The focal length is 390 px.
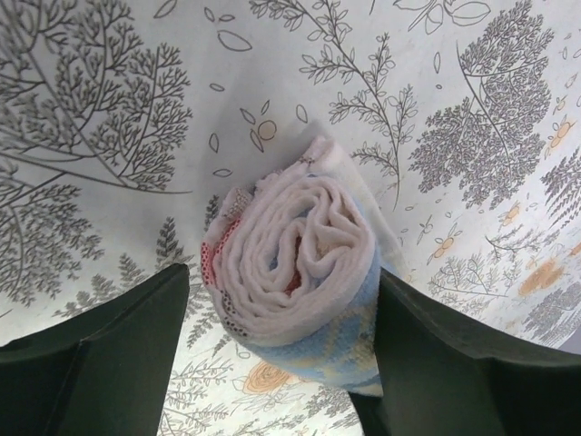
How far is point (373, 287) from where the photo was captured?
0.124 metres

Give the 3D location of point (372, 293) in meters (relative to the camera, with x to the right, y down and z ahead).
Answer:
(0.026, 0.024, 0.126)

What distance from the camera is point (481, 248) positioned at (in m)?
0.279

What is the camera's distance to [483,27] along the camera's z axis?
158 millimetres

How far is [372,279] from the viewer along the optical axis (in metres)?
0.123

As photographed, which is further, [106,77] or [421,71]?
[421,71]

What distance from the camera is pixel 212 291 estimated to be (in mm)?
132

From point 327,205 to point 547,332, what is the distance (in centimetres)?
57.2

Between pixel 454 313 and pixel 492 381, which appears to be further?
pixel 454 313

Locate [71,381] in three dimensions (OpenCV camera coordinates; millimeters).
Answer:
(-39, 29, 67)

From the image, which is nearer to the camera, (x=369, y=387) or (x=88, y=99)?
(x=88, y=99)

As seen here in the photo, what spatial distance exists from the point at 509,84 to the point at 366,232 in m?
0.127

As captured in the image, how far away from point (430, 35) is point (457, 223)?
12.8cm

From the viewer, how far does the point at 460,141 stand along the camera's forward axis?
0.194 m

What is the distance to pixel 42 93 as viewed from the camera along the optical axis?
0.317ft

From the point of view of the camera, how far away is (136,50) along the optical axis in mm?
102

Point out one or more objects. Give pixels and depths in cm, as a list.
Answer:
- rolled towel [295, 263]: 12.2 cm

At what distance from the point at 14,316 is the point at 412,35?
0.561 feet
